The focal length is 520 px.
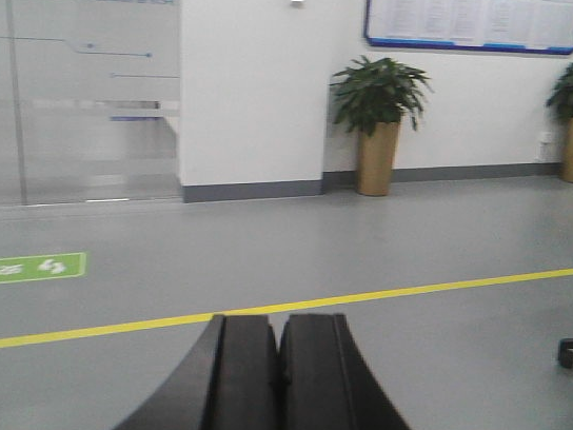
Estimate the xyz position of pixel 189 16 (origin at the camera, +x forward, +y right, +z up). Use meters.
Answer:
(3.013, -0.570, 1.165)

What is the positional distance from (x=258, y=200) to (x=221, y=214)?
40.0 centimetres

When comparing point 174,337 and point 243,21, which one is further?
point 243,21

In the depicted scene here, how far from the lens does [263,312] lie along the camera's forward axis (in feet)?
6.649

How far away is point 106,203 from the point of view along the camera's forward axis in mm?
3168

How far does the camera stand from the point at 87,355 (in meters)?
1.709

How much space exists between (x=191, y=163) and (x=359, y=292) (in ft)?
4.977

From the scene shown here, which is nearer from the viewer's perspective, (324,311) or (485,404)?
(485,404)

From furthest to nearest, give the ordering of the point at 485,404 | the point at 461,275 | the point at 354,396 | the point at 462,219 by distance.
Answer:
1. the point at 462,219
2. the point at 461,275
3. the point at 485,404
4. the point at 354,396

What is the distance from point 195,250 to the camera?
2.579m

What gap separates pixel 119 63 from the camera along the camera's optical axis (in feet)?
9.733

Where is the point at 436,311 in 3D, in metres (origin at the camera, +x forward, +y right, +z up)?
(2.141, 0.605, -0.389)

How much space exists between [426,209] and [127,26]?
2.155m

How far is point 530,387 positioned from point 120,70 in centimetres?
256.0

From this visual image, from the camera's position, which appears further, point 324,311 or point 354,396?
point 324,311

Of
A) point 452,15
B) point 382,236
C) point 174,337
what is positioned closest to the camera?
point 174,337

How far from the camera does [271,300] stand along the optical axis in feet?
7.021

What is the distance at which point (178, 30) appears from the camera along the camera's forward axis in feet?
9.938

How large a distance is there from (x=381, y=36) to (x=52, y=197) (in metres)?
2.422

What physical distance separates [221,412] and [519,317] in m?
2.272

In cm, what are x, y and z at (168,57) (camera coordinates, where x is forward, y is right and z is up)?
(305.4, -70.3, 93.6)

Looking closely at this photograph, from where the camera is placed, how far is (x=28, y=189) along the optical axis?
117.65 inches

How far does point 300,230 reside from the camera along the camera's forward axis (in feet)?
9.676
